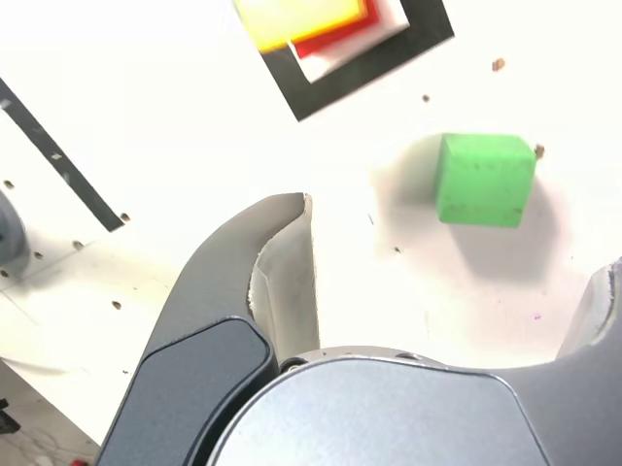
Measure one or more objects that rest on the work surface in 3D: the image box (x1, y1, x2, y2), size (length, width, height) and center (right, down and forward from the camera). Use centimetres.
green cube: [435, 134, 536, 227], [4.3, 4.0, 4.0], [9.1, -3.2, 20.9] cm

